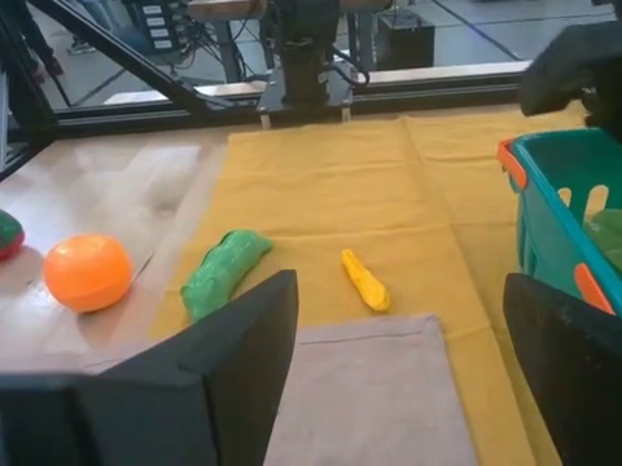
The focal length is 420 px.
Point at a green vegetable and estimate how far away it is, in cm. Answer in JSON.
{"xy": [222, 269], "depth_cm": 29.2}
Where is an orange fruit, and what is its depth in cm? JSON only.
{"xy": [86, 271], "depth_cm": 28.1}
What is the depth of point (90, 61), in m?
3.326
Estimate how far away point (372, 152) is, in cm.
46.9
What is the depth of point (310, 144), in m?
0.495
